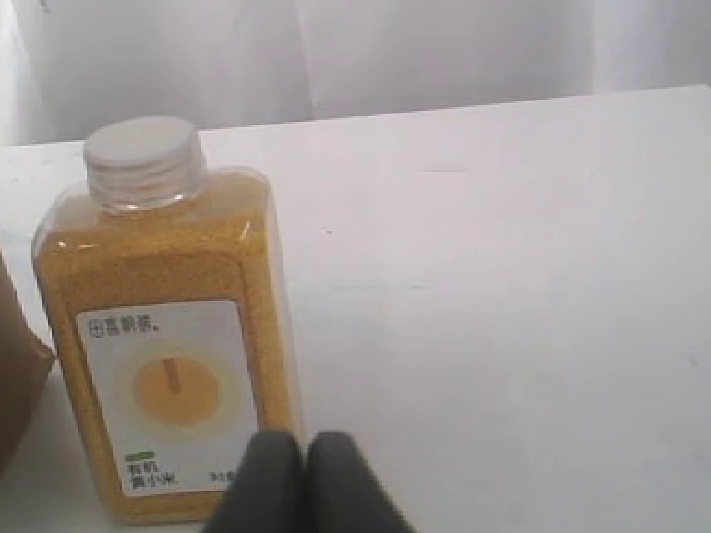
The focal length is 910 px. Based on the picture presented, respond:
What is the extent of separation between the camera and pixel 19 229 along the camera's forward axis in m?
0.607

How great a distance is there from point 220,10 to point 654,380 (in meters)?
0.528

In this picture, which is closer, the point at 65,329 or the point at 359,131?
the point at 65,329

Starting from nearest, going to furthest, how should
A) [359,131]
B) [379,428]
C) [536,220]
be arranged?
1. [379,428]
2. [536,220]
3. [359,131]

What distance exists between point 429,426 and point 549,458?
5.3cm

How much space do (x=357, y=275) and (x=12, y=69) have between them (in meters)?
0.470

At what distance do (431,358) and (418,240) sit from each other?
120mm

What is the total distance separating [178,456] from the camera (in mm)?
356

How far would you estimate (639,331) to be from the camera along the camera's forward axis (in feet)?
1.522

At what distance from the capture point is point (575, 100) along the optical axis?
0.742 meters

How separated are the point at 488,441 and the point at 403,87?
504 millimetres

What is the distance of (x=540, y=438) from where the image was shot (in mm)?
399

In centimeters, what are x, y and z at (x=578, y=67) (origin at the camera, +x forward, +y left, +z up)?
(83.8, -20.0, 17.9)

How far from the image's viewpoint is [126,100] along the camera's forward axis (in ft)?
2.741

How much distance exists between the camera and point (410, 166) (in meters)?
0.650

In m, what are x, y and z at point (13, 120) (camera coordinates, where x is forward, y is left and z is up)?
(0.842, 0.323, 0.138)

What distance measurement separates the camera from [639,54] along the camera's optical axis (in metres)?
0.835

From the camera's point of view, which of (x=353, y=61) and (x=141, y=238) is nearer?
(x=141, y=238)

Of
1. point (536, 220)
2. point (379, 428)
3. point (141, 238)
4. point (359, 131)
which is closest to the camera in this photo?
point (141, 238)

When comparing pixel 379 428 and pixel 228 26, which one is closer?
pixel 379 428

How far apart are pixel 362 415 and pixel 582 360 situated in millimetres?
111

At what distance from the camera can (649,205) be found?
57.9cm

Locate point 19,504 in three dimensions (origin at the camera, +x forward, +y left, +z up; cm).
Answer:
(38.8, 14.6, -10.3)
